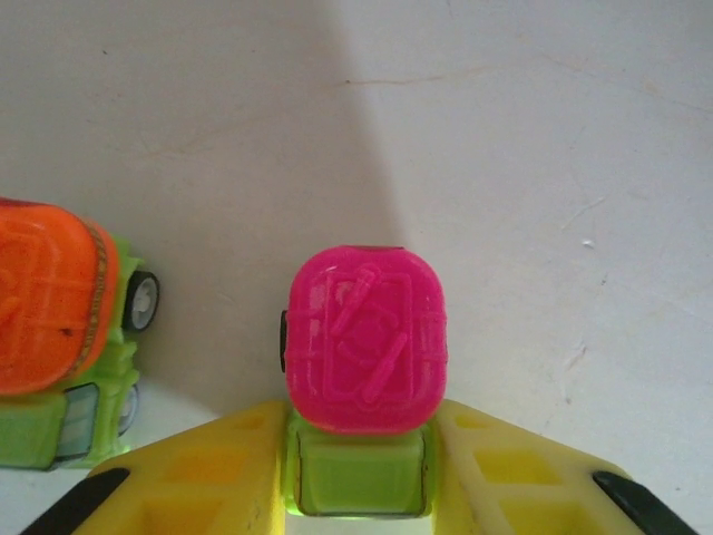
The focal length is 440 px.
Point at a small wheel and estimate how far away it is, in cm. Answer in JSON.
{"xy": [145, 290], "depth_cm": 9.2}
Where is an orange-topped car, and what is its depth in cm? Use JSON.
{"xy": [75, 292], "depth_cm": 6.6}
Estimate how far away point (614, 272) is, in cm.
10.4
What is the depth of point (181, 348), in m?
0.097
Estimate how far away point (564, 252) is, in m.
0.104
